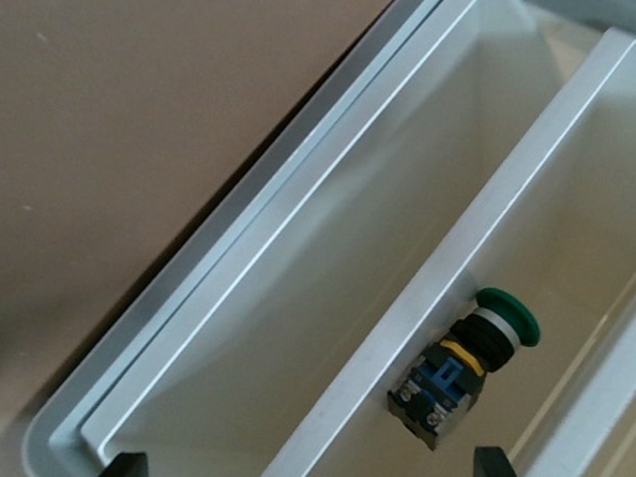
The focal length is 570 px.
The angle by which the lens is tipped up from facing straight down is 64°.
